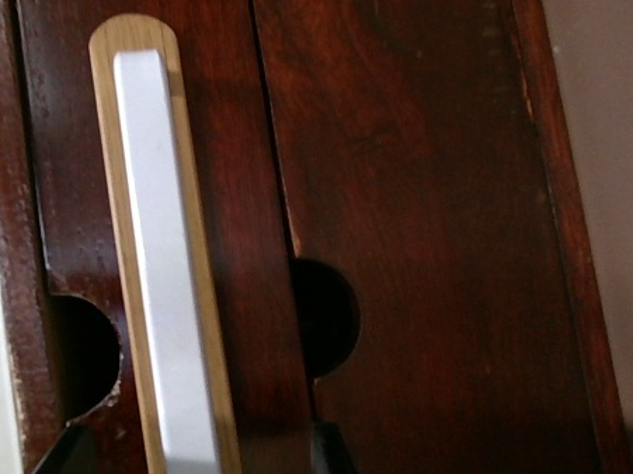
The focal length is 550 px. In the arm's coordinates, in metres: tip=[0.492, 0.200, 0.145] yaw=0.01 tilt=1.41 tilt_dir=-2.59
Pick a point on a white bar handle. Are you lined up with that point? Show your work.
White bar handle: at (171, 365)
Where the gripper would land if lowered straight down: (226, 413)
Error right in the picture ≈ 0.001 m
Error up in the picture ≈ 0.029 m
Picture right, in the arm's axes = (cos(yaw), sin(yaw)) = (cos(0.01), sin(0.01)) = (1.000, 0.010)
Picture up, in the arm's axes = (-sin(yaw), cos(yaw)) = (-0.010, 1.000)
Move = error right × picture right + error up × picture up = 0.001 × (1.000, 0.010) + 0.029 × (-0.010, 1.000) = (0.001, 0.029) m
Target = tip + move = (0.492, 0.200) + (0.001, 0.029) = (0.493, 0.229) m
Length of the move = √(0.001² + 0.029²) = 0.029 m
Lined up (within 0.02 m)? 0.029 ≥ 0.02, so no
